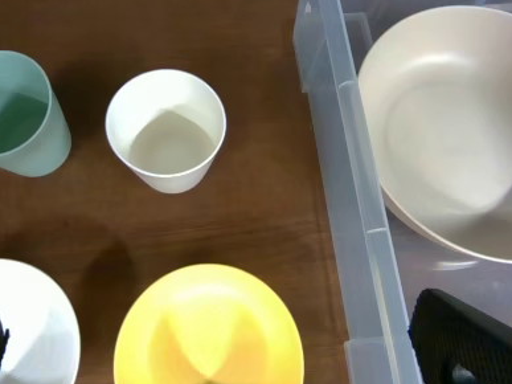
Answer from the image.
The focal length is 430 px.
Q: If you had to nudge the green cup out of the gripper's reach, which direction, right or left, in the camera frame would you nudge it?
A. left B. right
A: A
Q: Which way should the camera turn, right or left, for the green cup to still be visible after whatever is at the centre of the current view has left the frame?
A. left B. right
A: A
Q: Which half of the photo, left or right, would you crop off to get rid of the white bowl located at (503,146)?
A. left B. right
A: B
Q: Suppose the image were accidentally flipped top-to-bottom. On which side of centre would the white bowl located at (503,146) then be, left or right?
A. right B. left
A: A
